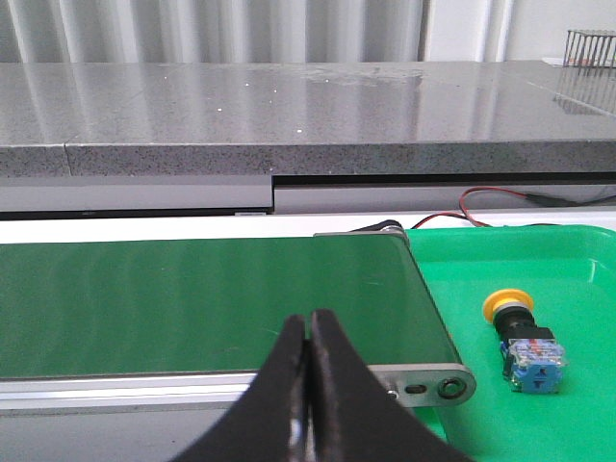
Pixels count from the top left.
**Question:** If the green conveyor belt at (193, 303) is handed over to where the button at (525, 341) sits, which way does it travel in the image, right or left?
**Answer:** right

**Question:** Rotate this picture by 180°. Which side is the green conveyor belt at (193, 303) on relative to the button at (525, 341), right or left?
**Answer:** right

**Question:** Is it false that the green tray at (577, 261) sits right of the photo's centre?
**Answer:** no

